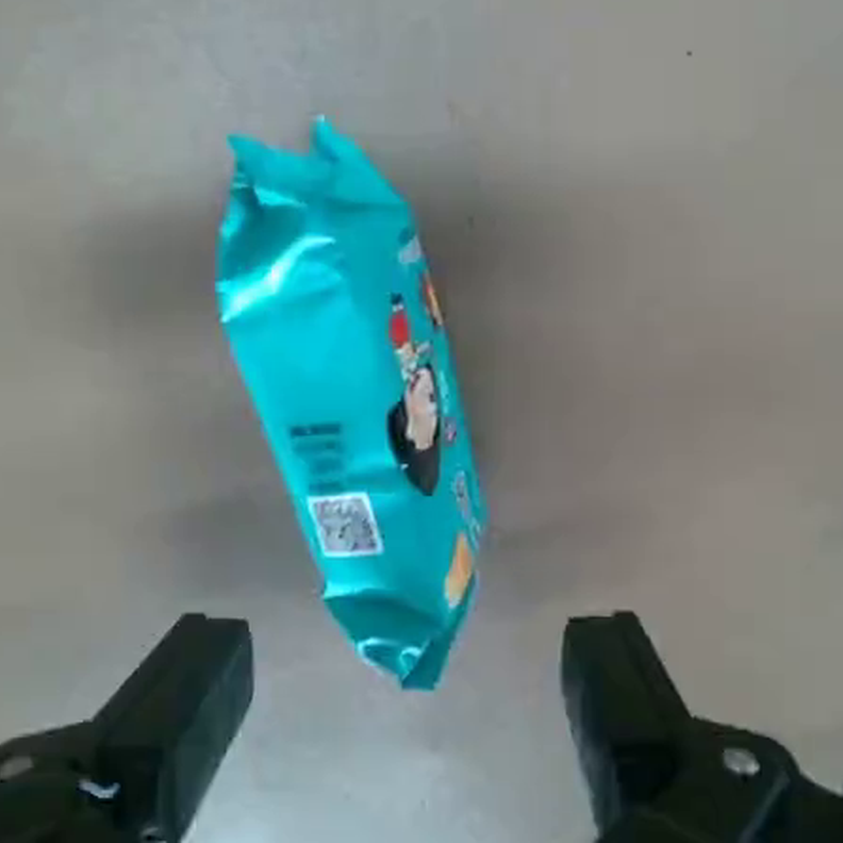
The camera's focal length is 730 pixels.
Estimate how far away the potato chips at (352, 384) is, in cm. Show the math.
True span ≈ 12.2 cm
Opposite edges: (280, 149), (441, 673)
Apparent span = √((441 - 280)² + (673 - 149)²) = 548 px
Distance from the camera = focal length · true span / apparent span = 730 · 12.2 / 548 = 16.3 cm
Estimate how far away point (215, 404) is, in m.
0.194
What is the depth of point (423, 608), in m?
0.166
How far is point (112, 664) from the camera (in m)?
0.214
